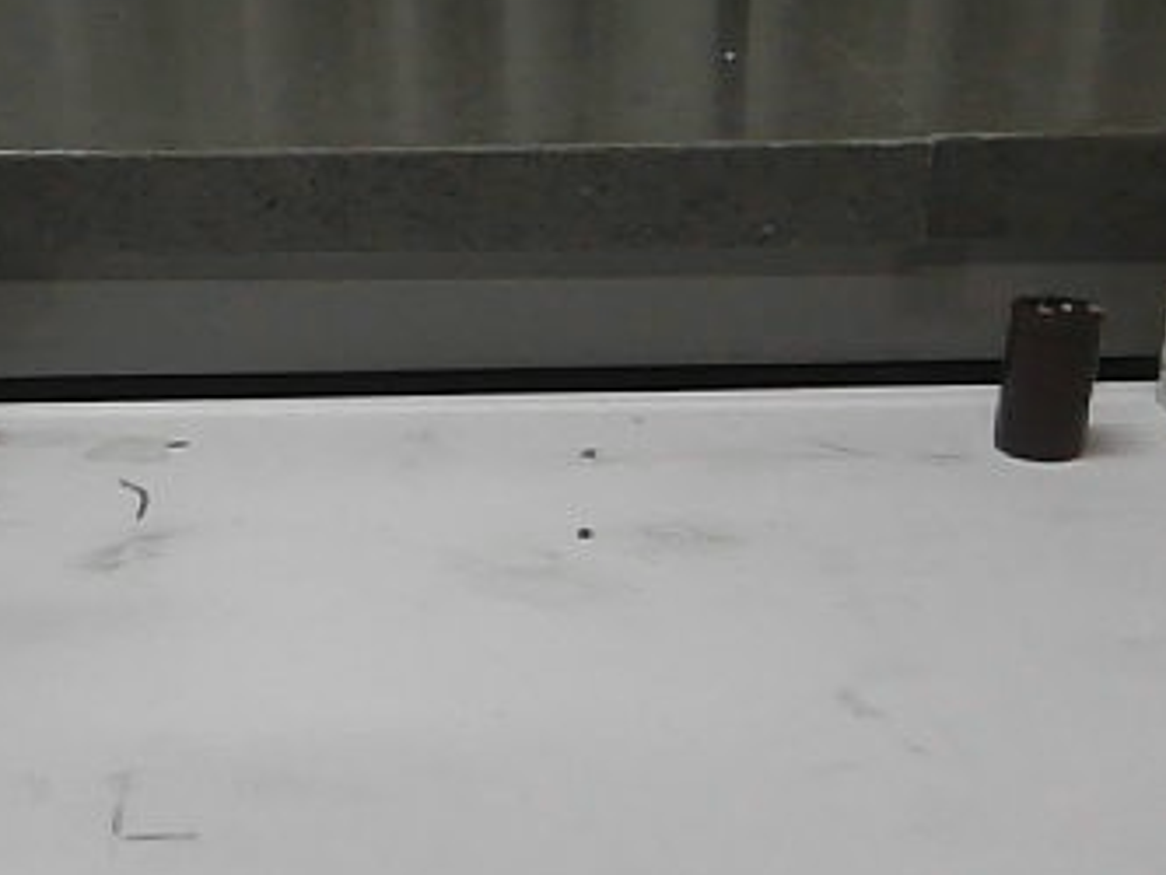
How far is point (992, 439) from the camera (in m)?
0.595
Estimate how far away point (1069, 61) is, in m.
1.253
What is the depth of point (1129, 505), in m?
0.563
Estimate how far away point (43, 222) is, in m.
0.623
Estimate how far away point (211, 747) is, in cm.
44.1
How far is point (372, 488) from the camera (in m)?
0.588
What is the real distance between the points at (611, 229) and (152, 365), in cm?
18.3
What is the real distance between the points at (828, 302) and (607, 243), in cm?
9.1
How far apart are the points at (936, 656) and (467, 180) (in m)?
0.254
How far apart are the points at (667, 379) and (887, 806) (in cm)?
28.7
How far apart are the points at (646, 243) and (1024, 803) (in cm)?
28.5
